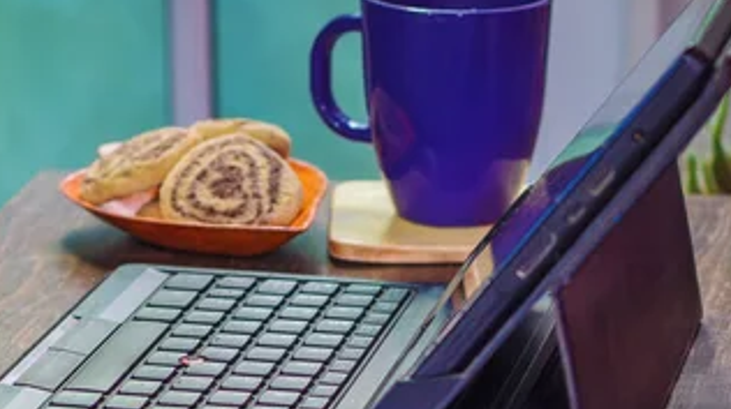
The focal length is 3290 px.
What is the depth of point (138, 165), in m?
1.517
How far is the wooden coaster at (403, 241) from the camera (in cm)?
149.5
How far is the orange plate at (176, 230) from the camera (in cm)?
148.3
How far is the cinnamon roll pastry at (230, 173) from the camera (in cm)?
150.0
